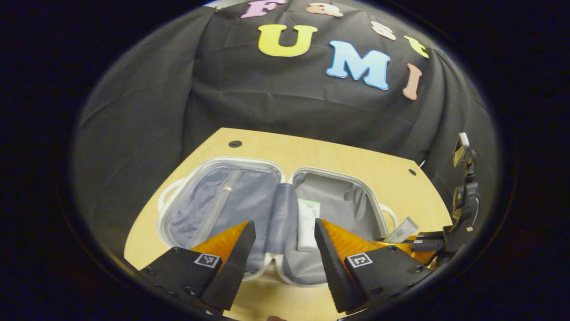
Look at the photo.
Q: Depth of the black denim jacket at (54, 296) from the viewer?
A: No black denim jacket visible.
